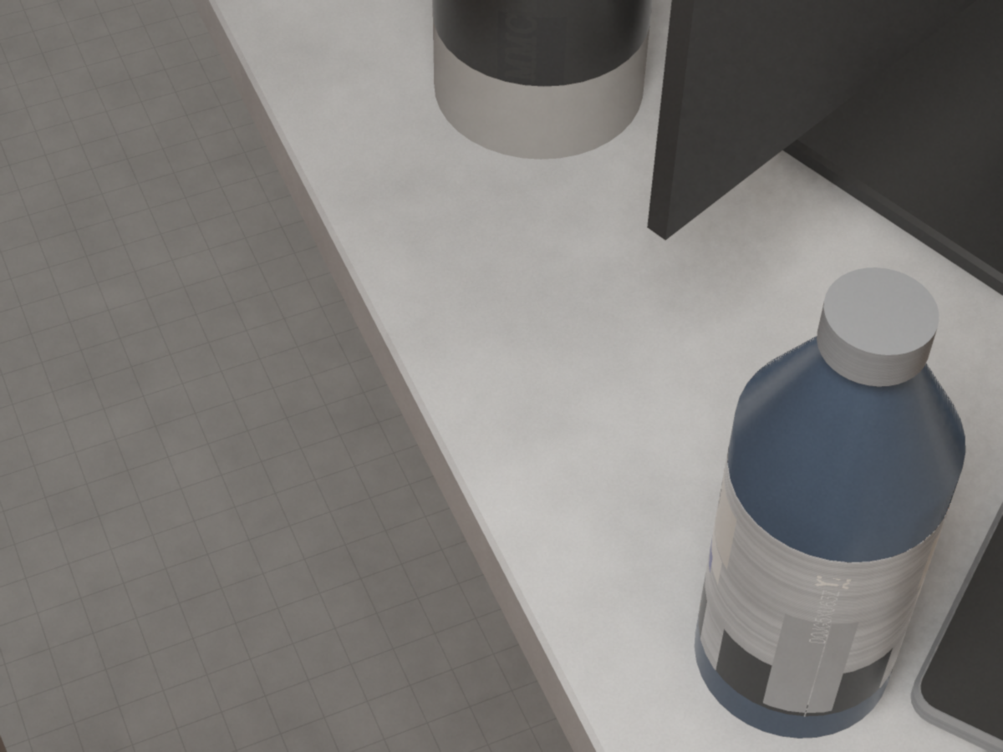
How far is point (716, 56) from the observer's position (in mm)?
566

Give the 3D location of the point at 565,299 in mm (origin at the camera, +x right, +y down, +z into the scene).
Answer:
(24, -29, 730)

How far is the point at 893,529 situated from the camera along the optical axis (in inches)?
20.60

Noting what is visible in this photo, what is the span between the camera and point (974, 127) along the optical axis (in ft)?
2.549

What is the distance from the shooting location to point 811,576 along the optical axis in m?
0.542

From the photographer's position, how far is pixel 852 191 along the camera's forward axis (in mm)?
762

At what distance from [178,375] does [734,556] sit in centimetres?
113.1

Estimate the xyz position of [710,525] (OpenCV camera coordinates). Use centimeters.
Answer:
(7.3, 5.2, 66.6)

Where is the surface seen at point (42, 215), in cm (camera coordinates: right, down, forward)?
(-42.1, -14.8, 175.4)

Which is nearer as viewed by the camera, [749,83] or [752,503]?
[752,503]

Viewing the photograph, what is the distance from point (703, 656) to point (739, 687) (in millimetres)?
20

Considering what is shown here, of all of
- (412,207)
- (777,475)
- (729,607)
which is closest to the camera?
(777,475)

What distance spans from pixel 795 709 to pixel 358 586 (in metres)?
0.935

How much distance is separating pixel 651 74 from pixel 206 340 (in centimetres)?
91.9

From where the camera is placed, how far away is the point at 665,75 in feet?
1.854

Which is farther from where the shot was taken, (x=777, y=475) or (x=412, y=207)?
(x=412, y=207)

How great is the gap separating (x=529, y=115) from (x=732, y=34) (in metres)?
0.201

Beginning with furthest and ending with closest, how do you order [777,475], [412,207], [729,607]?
[412,207]
[729,607]
[777,475]

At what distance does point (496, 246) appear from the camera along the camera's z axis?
2.449 feet

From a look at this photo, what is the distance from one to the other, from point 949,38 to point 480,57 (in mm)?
210

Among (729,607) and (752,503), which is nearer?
(752,503)

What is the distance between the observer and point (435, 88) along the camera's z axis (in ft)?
2.609

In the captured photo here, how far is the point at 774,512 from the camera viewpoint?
53.1 cm
